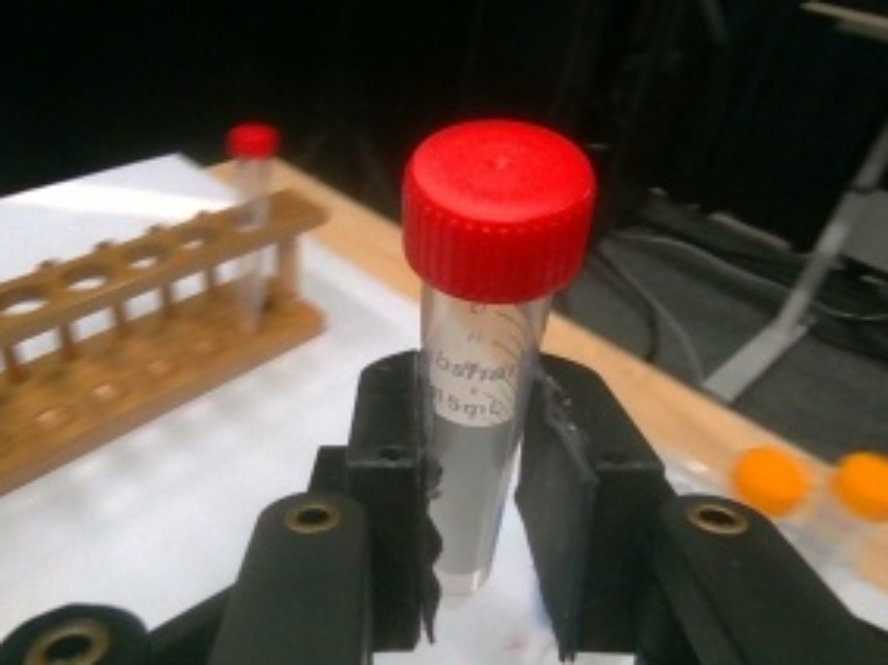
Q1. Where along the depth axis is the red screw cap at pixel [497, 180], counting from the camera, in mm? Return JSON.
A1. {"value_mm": 58}

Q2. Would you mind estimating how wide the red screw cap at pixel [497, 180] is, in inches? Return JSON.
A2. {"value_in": 0.7}

